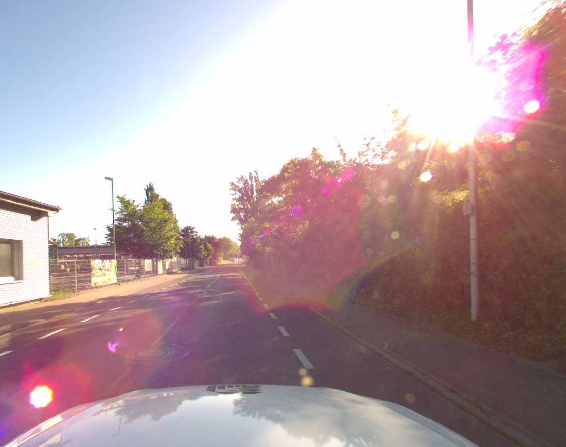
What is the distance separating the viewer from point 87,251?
64.7m

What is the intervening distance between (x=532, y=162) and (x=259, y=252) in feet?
157

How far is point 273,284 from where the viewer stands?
63.5 feet

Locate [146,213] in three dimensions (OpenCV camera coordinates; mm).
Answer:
(-11625, -839, 26775)

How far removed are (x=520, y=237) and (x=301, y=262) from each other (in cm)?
1585

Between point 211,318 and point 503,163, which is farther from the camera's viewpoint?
point 211,318

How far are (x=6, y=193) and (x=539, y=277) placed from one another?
12861 millimetres

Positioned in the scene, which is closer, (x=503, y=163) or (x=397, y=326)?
(x=503, y=163)

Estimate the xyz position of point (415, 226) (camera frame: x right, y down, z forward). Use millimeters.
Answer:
(3155, 132, 8843)

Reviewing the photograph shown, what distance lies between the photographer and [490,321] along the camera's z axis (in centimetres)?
626

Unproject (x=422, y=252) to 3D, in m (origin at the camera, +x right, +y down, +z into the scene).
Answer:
(3.06, 0.69, 8.07)

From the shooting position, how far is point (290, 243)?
23.8 m

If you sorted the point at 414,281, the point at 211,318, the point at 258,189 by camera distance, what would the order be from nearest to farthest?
the point at 211,318 → the point at 414,281 → the point at 258,189

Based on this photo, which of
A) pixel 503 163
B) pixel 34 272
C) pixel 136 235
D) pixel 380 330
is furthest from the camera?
pixel 136 235

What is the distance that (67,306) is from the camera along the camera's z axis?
34.7 ft

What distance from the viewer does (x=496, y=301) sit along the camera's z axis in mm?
6322

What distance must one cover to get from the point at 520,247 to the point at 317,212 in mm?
10286

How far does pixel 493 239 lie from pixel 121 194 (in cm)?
2748

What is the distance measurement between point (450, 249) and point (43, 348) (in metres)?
7.94

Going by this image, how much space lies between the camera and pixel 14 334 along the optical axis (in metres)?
6.18

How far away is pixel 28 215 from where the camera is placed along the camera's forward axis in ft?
35.7

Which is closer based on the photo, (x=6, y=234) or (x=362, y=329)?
(x=362, y=329)

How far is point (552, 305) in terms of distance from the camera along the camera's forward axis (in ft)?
17.6
